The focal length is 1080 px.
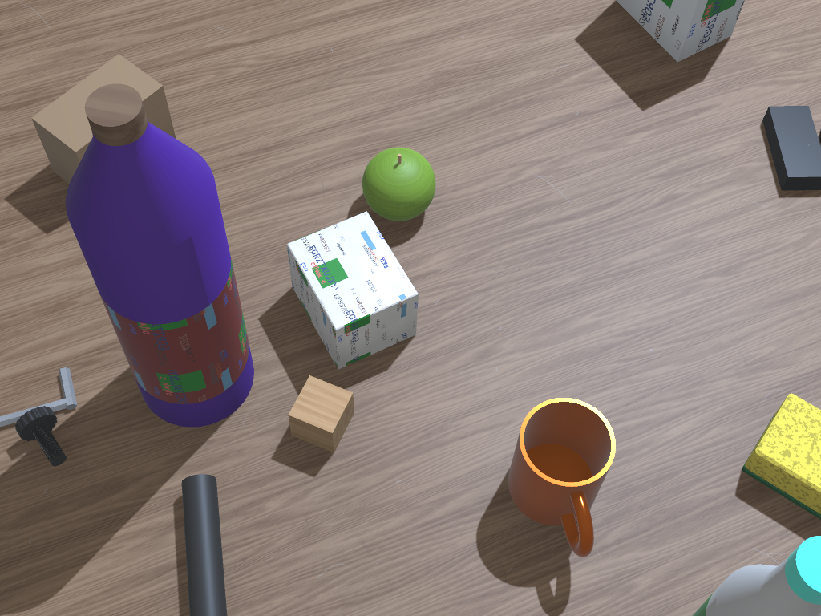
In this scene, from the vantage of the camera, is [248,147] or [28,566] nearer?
[28,566]

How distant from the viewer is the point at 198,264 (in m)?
0.65

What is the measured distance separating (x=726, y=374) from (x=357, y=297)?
29.8cm

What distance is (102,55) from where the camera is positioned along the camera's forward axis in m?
1.01

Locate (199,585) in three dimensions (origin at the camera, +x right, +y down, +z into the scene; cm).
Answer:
(-14.3, 18.8, 73.2)

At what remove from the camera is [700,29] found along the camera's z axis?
3.282ft

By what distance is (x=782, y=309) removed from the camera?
88.7 centimetres

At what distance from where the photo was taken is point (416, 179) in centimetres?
88.1

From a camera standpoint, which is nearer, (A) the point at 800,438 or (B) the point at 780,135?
(A) the point at 800,438

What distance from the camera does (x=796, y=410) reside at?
799mm

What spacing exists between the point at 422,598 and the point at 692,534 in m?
0.20

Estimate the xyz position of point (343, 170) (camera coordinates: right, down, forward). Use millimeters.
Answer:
(-59, -120, 949)

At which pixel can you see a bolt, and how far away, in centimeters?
(41, 431), 79.3 centimeters

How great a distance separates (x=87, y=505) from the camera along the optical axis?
785mm

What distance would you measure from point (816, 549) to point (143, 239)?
396 millimetres

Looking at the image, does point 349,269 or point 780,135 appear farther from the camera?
point 780,135

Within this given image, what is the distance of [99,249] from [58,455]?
22.7cm

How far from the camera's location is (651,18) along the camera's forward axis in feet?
3.38
